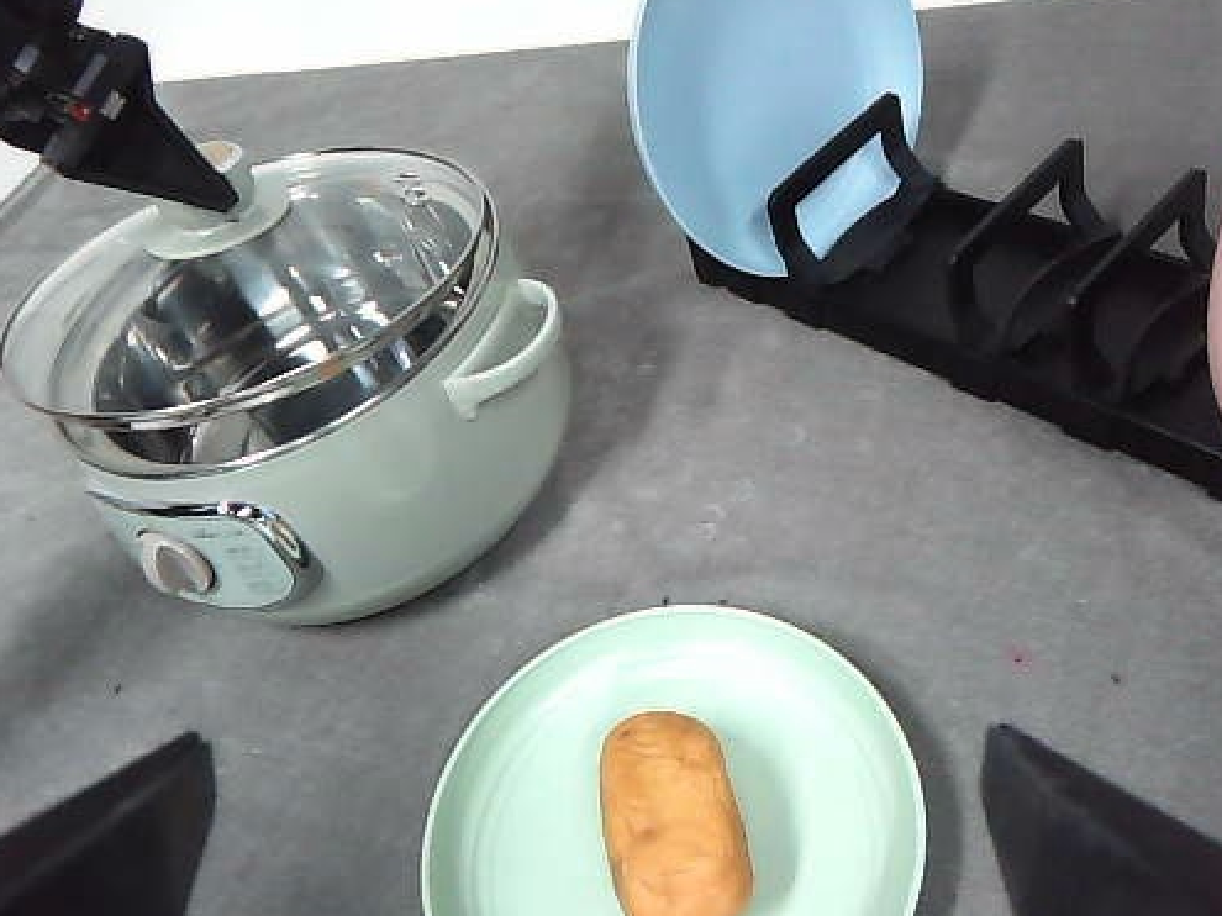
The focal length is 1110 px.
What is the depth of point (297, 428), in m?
0.48
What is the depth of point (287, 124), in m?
0.97
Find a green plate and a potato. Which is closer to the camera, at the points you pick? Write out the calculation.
Green plate: pixel (507, 885), depth ≈ 45.8 cm
Potato: pixel (675, 825), depth ≈ 40.5 cm
Depths: 40.5 < 45.8
Closer: potato
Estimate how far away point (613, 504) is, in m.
0.59
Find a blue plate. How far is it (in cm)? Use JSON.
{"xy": [764, 70], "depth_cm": 62.2}
